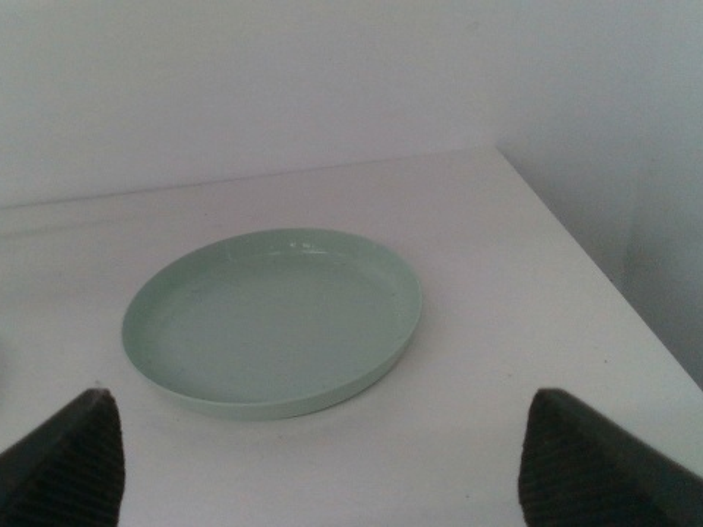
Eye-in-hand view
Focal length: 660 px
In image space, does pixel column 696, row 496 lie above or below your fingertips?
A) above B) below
B) below
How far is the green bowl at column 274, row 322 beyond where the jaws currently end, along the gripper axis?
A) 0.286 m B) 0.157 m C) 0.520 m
A) 0.286 m
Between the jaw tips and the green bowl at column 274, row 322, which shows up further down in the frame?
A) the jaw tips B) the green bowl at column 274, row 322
A) the jaw tips
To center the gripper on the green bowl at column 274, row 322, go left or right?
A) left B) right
A) left
